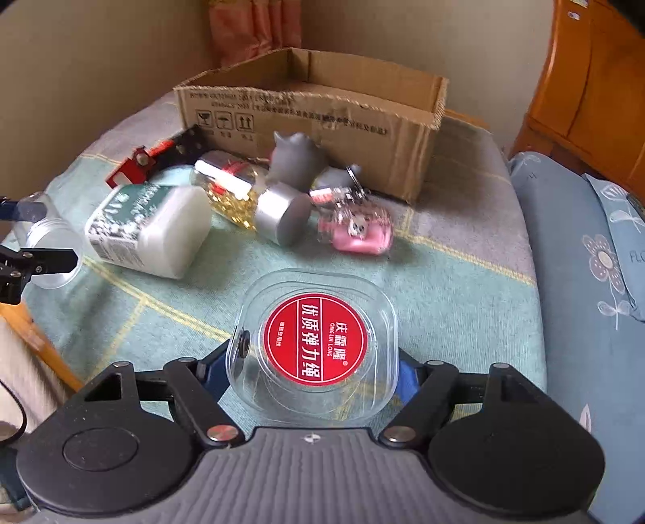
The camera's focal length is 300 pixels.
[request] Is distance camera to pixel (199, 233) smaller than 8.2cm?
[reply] No.
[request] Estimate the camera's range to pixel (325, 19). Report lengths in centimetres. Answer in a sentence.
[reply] The camera is separated from pixel (325, 19) by 71.4cm.
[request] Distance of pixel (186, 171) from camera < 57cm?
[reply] Yes.
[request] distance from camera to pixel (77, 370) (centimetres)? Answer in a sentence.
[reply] The depth of pixel (77, 370) is 14.8cm.
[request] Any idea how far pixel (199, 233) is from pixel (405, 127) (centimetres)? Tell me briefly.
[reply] Straight-line distance, pixel (199, 233) to pixel (405, 127): 17.0cm.
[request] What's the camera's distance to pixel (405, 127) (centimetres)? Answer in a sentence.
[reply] From the look of it, pixel (405, 127) is 19.5cm from the camera.
